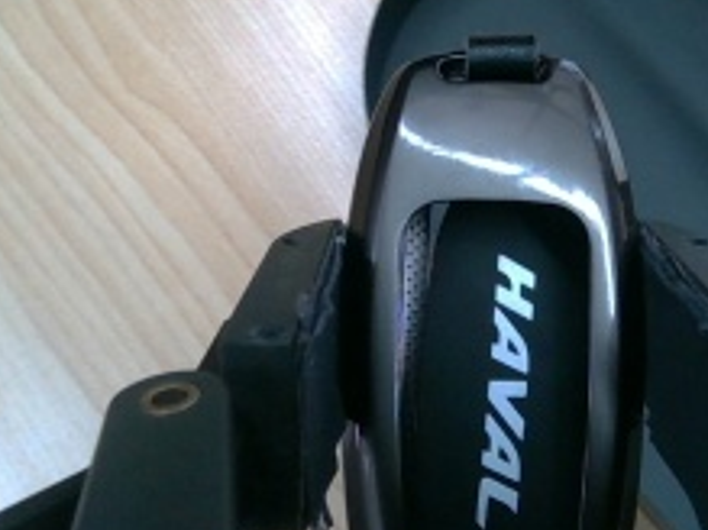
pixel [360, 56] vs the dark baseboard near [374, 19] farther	Not in this picture
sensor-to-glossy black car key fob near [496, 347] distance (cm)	9
